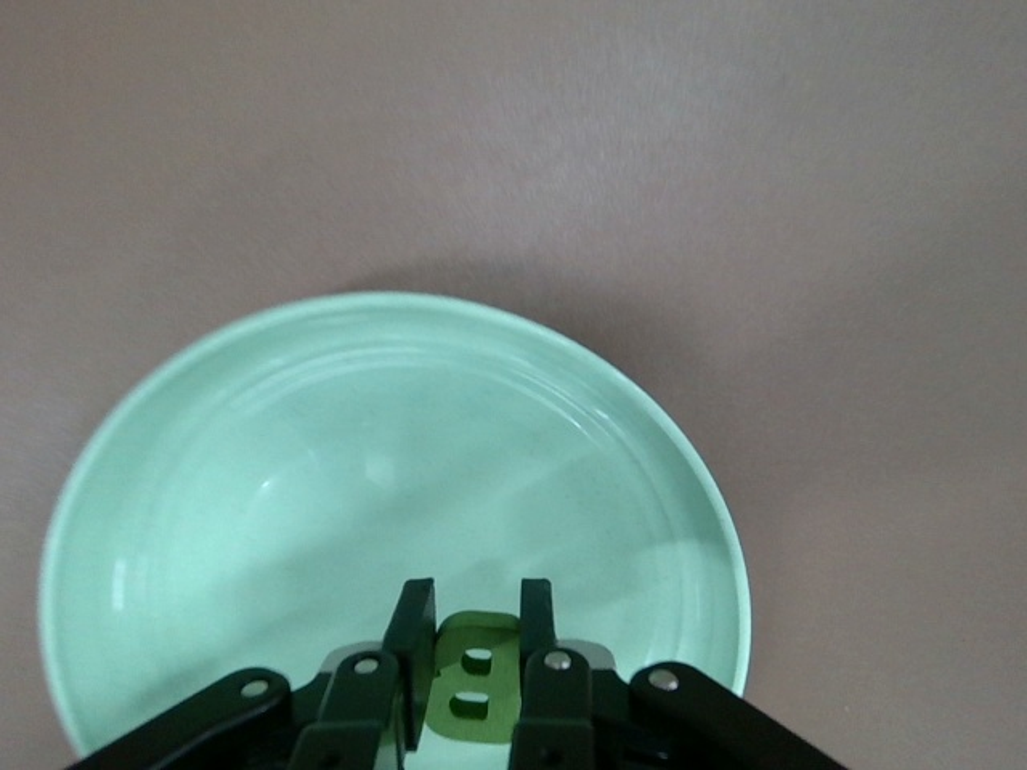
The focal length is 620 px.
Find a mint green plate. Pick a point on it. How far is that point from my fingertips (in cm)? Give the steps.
Where the fingertips would meet: at (476, 613), depth: about 16.4 cm
Mint green plate: at (340, 448), depth: about 18.5 cm
Forward = object depth - fingertip depth = 18.5 - 16.4 = 2.1 cm
Right of the fingertips: about -4.2 cm
Down from the fingertips: about -4.2 cm
Total distance = sqrt(forward^2 + right^2 + down^2) = sqrt(2.1^2 + (-4.2)^2 + (-4.2)^2) = 6.3 cm
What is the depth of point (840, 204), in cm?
17.4
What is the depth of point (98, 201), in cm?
17.4
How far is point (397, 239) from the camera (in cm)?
17.6
